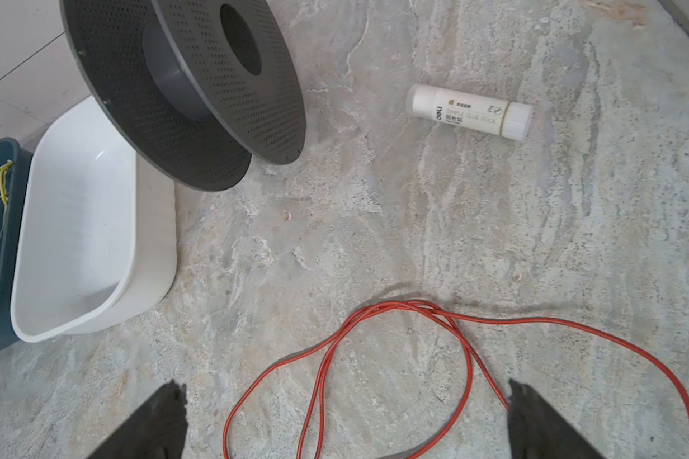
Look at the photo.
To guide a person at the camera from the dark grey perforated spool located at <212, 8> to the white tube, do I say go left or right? right
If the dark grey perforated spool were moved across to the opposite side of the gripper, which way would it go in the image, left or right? right
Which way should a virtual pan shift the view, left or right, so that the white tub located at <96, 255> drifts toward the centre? left
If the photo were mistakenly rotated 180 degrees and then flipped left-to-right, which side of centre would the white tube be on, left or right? right
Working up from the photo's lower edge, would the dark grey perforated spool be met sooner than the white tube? no
